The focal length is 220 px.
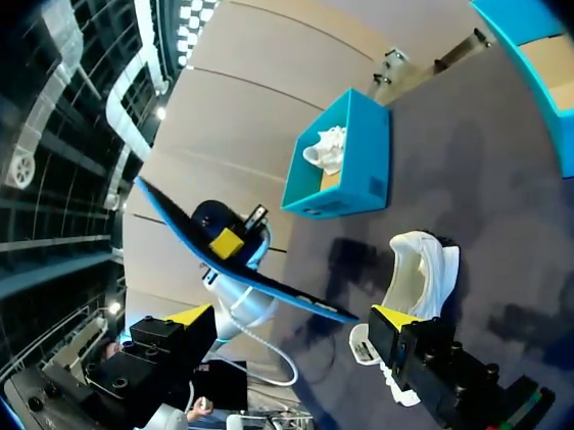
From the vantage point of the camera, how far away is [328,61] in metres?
1.722

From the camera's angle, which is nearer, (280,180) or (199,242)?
(199,242)

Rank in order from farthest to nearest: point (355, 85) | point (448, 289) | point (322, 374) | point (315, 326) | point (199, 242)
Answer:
1. point (355, 85)
2. point (315, 326)
3. point (322, 374)
4. point (448, 289)
5. point (199, 242)

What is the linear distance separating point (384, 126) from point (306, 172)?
369 millimetres

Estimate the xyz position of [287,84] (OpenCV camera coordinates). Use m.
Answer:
(-0.004, -1.244, 1.773)

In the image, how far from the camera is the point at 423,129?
39.6 centimetres

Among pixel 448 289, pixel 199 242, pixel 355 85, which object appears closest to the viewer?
pixel 199 242

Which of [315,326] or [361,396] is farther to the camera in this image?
[315,326]

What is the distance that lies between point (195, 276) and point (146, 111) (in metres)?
6.105

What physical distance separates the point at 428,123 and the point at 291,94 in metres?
1.736

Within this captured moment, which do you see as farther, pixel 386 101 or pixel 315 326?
pixel 386 101

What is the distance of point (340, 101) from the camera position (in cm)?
53.7

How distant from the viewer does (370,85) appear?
190.5 centimetres

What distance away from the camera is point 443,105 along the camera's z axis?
13.36 inches

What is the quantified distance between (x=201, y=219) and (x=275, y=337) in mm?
783

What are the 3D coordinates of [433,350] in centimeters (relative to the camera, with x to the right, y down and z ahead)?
(4.7, 4.2, 4.6)

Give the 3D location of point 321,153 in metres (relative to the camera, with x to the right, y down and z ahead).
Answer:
(0.106, -0.193, 0.649)

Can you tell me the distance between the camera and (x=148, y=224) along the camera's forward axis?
56.58 inches

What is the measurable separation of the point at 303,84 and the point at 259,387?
2429mm

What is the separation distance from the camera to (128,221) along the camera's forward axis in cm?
137.7

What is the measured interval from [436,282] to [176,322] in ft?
1.014

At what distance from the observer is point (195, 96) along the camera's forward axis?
160.7 cm

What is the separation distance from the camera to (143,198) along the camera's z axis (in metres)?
1.439
